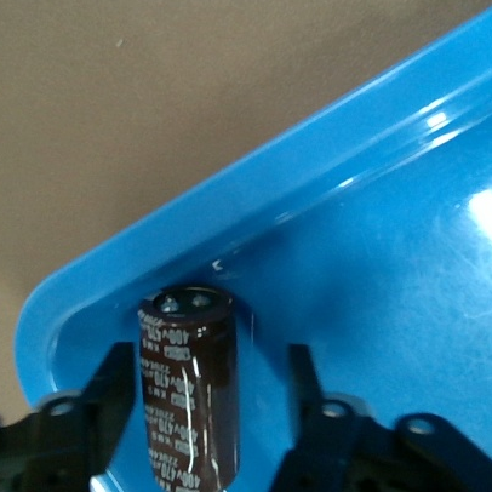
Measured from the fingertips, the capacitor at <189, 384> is 1.3 inches away.
